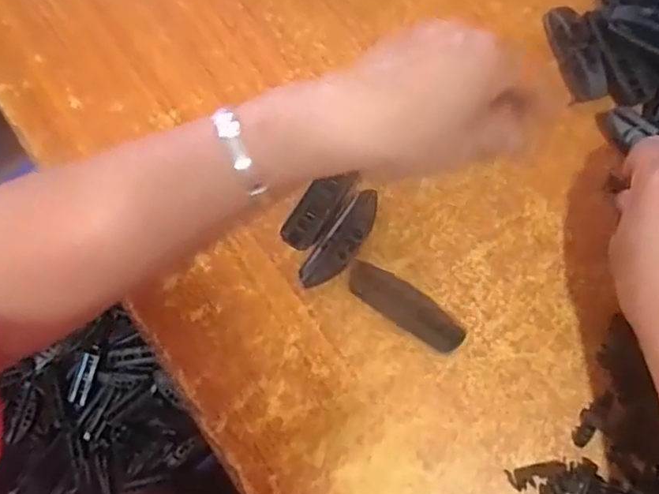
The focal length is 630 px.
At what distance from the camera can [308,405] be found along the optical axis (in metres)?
0.37

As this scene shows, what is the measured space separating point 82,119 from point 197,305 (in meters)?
0.15

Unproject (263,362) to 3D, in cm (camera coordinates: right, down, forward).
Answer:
(-3.9, 6.9, 37.5)

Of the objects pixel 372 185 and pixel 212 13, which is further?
pixel 212 13

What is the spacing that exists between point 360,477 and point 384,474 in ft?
0.05

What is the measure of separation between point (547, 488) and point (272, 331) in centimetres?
17.9

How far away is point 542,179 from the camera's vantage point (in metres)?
0.40

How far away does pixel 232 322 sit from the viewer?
38.2 centimetres

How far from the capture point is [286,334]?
379mm

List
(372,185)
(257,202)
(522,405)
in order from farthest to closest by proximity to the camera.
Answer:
(372,185), (522,405), (257,202)

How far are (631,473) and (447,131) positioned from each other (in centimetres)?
21.6

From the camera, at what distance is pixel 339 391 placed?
0.37 metres

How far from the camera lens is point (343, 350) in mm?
376

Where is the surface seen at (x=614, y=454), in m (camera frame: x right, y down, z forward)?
(0.161, 0.117, 0.350)

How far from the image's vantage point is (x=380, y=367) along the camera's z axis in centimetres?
37.3

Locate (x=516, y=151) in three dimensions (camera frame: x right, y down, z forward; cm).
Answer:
(12.3, -6.2, 40.8)

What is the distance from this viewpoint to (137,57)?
0.44 meters

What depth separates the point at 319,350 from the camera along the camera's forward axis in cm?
37.7

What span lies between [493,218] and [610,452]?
15.1 cm

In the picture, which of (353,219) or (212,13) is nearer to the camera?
(353,219)

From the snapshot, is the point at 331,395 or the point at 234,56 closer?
the point at 331,395

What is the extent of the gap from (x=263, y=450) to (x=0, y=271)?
17.6cm

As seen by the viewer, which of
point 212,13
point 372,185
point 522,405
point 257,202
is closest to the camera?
point 257,202
